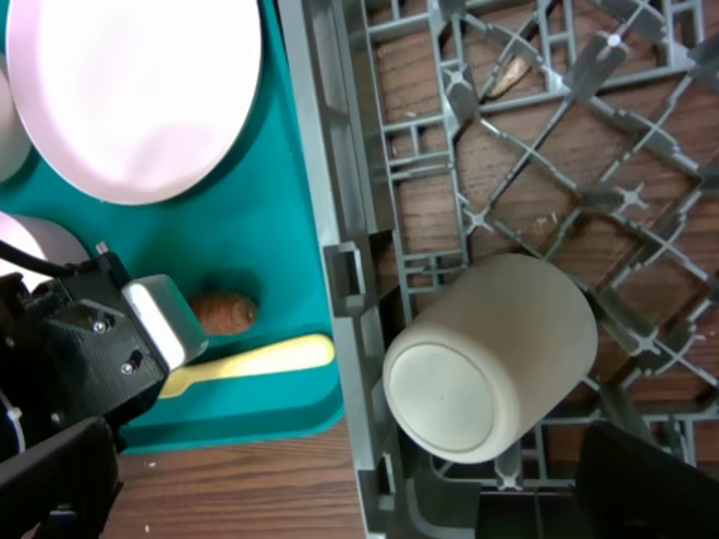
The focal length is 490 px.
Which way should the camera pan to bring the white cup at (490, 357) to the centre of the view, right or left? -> right
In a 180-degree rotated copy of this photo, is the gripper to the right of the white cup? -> yes
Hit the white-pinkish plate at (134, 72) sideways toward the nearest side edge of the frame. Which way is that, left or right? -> left
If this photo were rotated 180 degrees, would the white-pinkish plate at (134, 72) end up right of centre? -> yes
